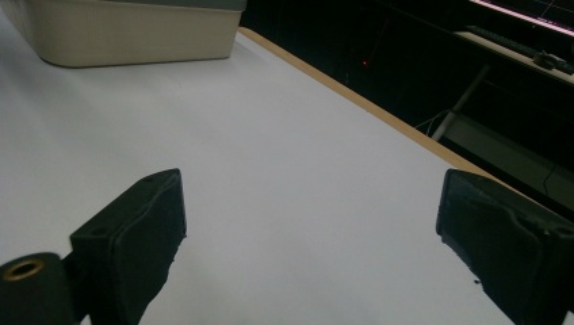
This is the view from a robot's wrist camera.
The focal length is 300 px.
<question>From where this photo was taken, how far away is the surface at x=570, y=111?</question>
<answer>1.299 m.</answer>
<question>Report the depth value at the surface at x=190, y=169.</question>
<answer>0.250 m.</answer>
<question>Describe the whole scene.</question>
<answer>Two dark gripper fingers reach in from the left and right over a mostly empty white surface with a tan edge. A beige container sits on the surface at the upper left. The background beyond the edge is dark, with a small red light and part of another surface holding some dark items.</answer>
<question>Say which is more distant from the camera: the bin located at x=136, y=30 or the surface at x=202, y=188.</question>
<answer>The bin located at x=136, y=30.</answer>
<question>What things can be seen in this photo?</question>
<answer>Gripper fingers, a white tabletop, a beige bin, and dark background equipment</answer>
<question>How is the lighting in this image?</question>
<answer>Dim, with a very dark background</answer>
